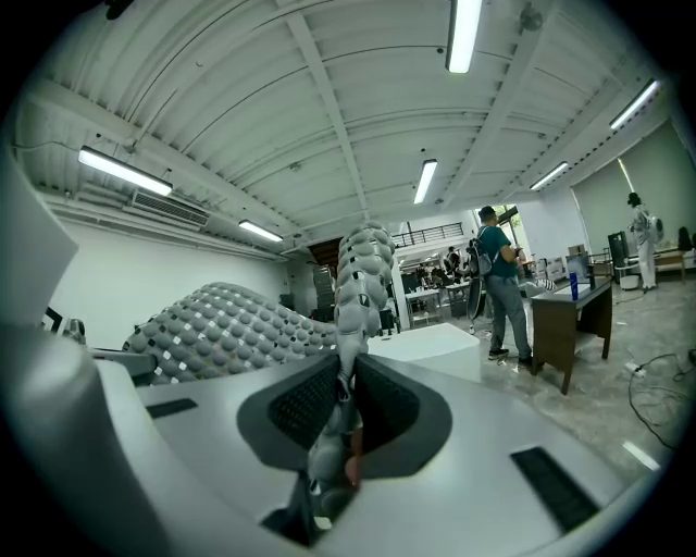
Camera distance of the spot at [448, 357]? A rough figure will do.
It's roughly 100 centimetres from the lens.

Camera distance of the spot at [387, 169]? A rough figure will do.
It's roughly 228 centimetres from the lens.

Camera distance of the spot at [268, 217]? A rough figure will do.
It's roughly 283 centimetres from the lens.

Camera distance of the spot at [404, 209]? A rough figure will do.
It's roughly 388 centimetres from the lens.

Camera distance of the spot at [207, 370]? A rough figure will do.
It's roughly 18 centimetres from the lens.

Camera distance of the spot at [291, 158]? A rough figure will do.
It's roughly 174 centimetres from the lens.

